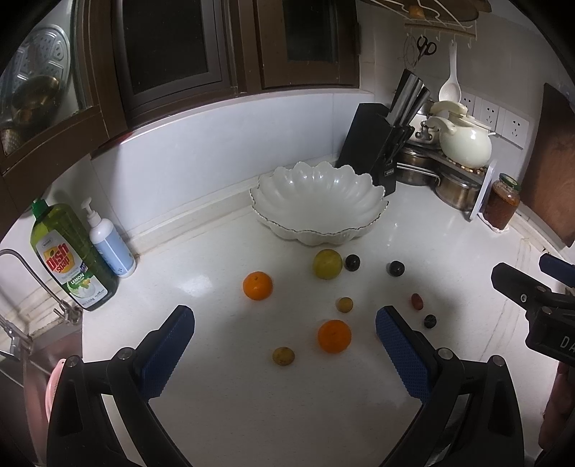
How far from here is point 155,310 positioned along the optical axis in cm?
33.0

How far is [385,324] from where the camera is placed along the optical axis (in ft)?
0.310

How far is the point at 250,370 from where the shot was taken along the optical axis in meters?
0.258

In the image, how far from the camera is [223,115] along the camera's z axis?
388mm

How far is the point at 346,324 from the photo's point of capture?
0.904 feet

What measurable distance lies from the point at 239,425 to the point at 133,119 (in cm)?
62.9

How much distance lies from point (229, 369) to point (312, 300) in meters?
0.163

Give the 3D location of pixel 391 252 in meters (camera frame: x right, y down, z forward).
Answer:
(0.207, 0.016, 0.395)

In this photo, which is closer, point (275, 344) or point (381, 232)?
point (275, 344)

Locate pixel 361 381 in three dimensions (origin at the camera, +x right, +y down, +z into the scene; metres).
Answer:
(0.099, 0.178, 0.234)

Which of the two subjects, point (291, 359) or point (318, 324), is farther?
point (318, 324)

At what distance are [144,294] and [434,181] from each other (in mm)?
846

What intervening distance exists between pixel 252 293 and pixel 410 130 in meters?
0.466

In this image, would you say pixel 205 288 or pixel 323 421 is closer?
pixel 323 421

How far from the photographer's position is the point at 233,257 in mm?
415

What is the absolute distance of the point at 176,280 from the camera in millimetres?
379

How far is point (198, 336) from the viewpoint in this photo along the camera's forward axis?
0.975 feet

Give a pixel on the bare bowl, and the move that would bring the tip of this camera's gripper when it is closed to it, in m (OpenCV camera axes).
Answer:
(318, 205), offset (0.078, -0.124, 0.375)
